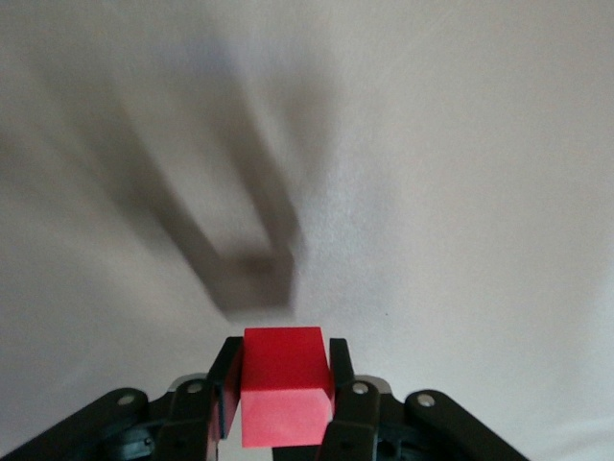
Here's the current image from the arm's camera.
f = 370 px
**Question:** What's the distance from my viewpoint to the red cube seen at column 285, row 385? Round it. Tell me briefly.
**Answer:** 14 centimetres, roughly.

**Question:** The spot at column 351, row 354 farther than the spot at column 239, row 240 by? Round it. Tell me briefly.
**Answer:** Around 6 centimetres deeper.

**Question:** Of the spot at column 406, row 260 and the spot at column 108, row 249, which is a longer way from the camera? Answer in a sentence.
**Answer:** The spot at column 406, row 260 is more distant.

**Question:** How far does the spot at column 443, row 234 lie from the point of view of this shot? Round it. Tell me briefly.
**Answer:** Estimated at 19 centimetres.

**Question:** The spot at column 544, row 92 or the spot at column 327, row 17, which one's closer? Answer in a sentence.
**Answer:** The closer one is the spot at column 327, row 17.

